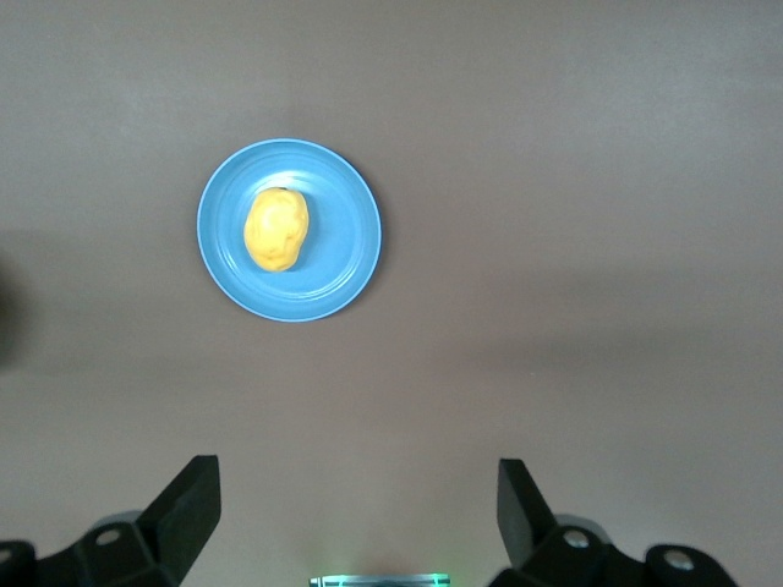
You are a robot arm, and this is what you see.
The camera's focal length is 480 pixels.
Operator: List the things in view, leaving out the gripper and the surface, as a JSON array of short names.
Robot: ["blue plate", "yellow potato-like lump"]
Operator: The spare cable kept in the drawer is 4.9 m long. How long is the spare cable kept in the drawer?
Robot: The spare cable is 4.9 m long.
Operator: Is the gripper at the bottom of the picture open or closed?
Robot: open
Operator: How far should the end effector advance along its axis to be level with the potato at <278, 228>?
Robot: Looks like 33.6 centimeters.
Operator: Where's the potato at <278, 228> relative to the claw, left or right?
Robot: It's left for the potato at <278, 228>.
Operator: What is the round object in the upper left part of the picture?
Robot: a blue plate
